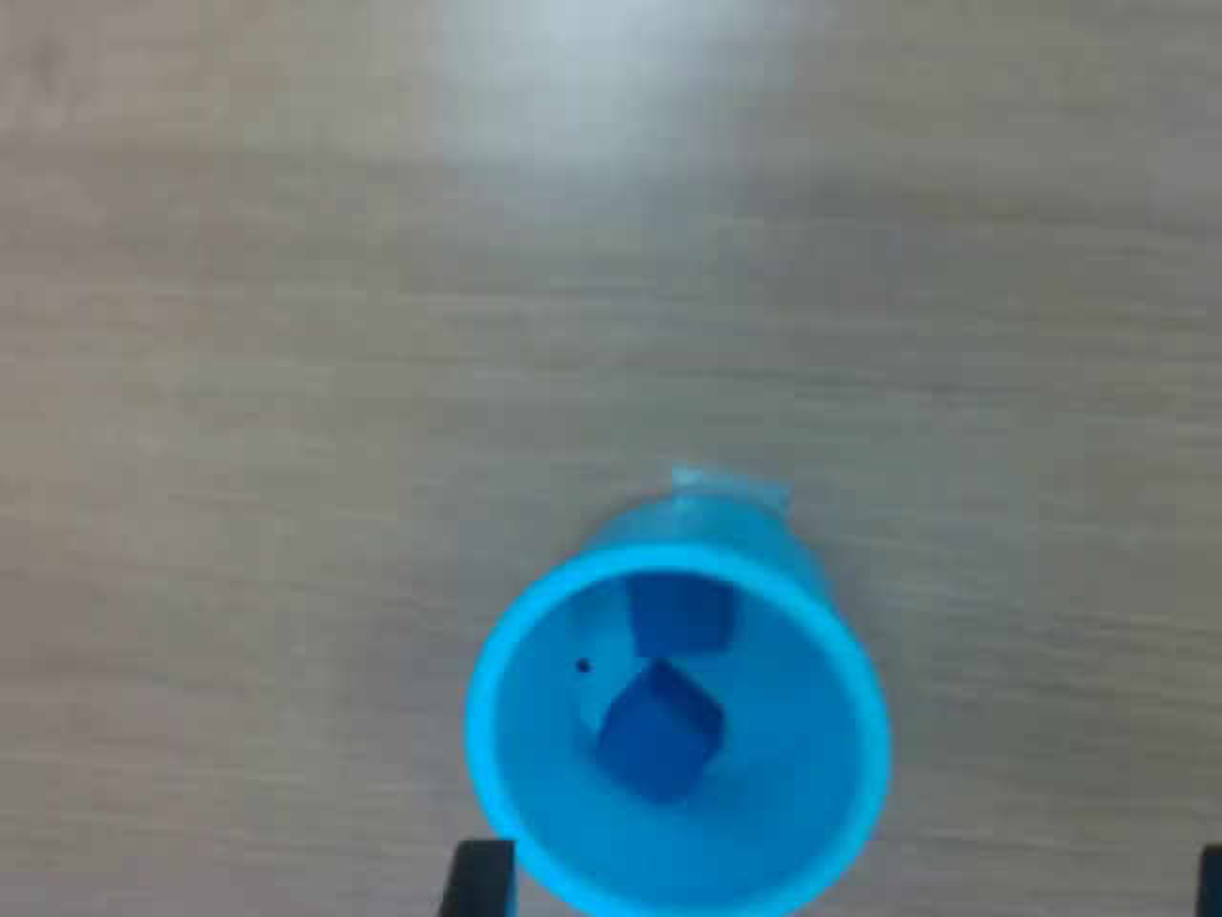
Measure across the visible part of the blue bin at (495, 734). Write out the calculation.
True span ≈ 9.7 cm
Edges: (468, 691), (881, 691)
Apparent span = 881 - 468 = 413 px
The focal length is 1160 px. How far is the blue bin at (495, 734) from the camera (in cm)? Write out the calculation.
Distance from the camera = focal length × true span / apparent span = 1160 × 9.7 / 413 = 27.2 cm
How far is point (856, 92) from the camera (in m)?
0.303
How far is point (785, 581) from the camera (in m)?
0.260
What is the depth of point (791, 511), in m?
0.333
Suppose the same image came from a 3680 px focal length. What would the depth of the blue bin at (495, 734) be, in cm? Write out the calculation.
Distance from the camera = focal length × true span / apparent span = 3680 × 9.7 / 413 = 86.4 cm
